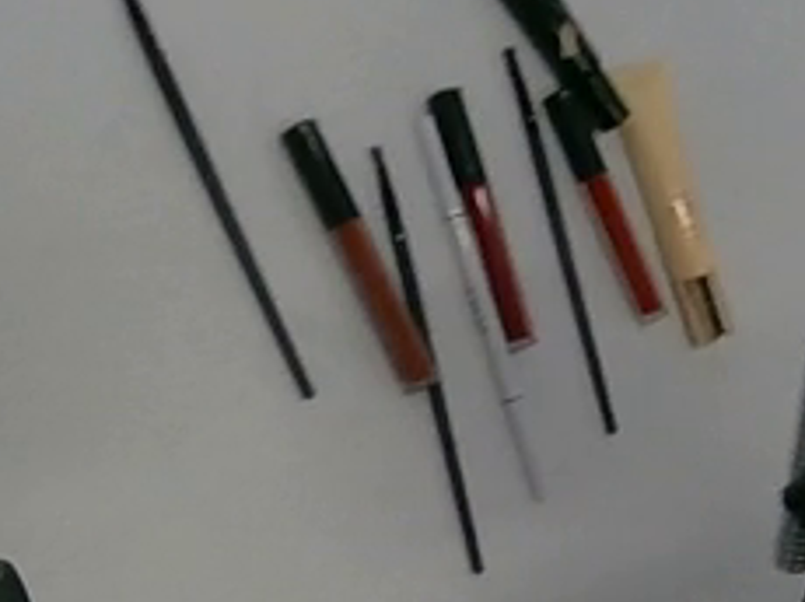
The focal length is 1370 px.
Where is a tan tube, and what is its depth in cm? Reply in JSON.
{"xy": [673, 204], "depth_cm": 58.9}
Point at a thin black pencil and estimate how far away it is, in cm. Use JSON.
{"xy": [208, 176], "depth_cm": 45.8}
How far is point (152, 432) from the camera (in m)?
0.434
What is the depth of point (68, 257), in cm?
42.5
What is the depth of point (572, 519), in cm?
53.9
